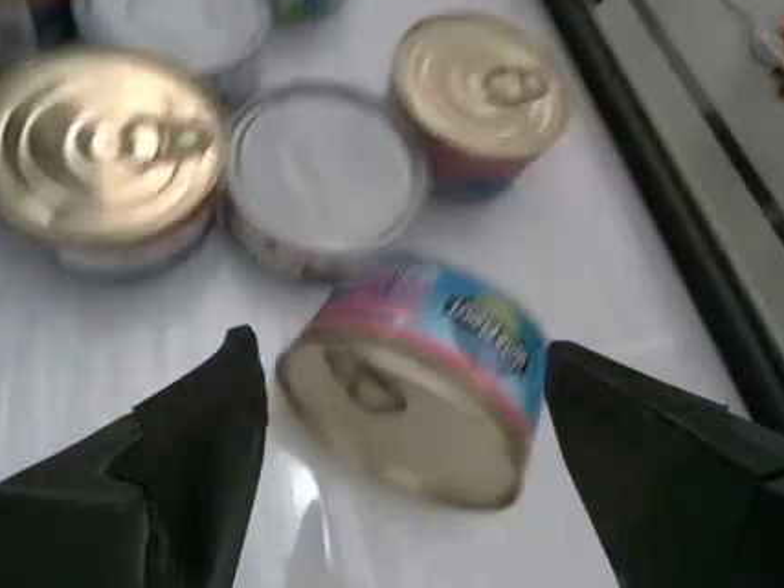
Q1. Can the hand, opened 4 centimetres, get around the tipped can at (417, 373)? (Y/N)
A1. N

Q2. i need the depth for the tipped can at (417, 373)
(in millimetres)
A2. It's roughly 163 millimetres from the lens.

